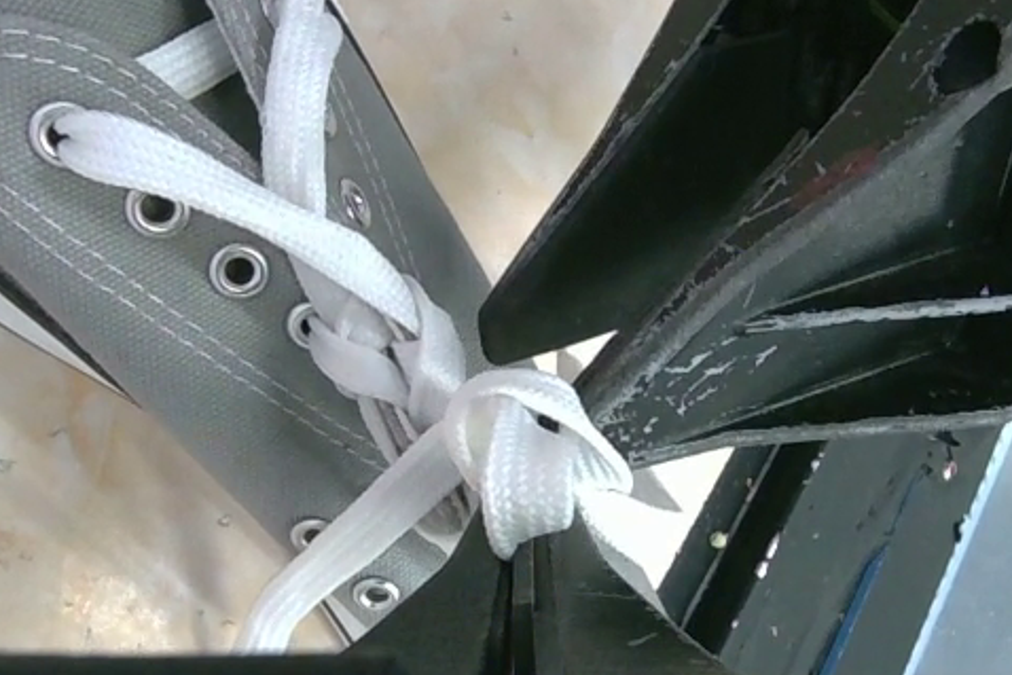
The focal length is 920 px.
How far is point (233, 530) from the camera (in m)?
0.20
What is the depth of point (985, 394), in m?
0.15
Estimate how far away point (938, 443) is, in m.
0.39
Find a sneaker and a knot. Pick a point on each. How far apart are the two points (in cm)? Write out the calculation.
Sneaker: at (7, 49), depth ≈ 12.4 cm
Knot: at (536, 468), depth ≈ 12.8 cm
Difference across the image ≈ 9.3 cm
Depth difference = 12.8 - 12.4 = 0.4 cm
Total distance = √(difference across the image² + depth difference²) = √(9.3² + 0.4²) = 9.3 cm
